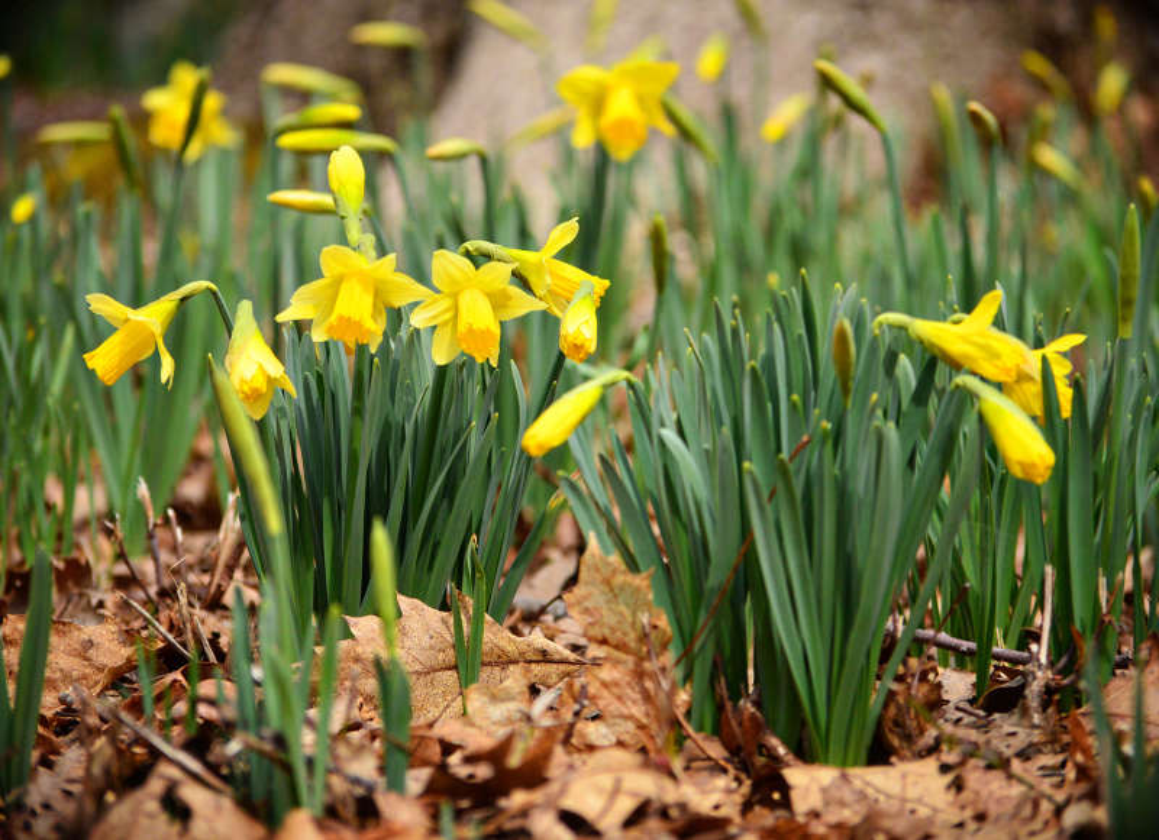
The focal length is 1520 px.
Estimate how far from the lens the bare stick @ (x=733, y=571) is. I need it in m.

0.757 m.

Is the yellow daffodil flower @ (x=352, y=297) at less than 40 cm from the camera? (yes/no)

No.

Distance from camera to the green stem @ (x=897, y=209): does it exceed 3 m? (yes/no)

No.

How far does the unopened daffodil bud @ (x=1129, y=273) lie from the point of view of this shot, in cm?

93.6 cm.

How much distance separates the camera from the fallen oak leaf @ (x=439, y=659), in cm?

84.4 cm.

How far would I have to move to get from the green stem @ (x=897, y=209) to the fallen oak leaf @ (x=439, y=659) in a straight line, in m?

0.535 m.

